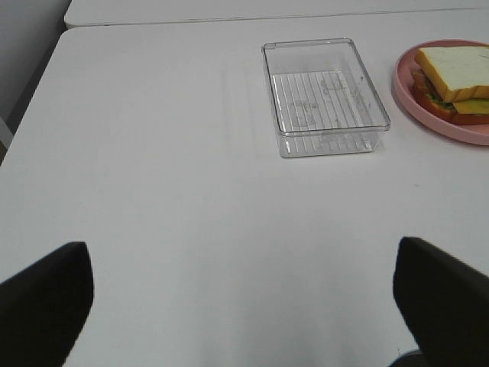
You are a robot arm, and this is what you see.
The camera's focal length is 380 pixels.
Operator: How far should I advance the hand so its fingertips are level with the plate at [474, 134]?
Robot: About 337 millimeters
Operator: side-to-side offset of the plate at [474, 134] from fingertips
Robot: Right: 284 millimeters
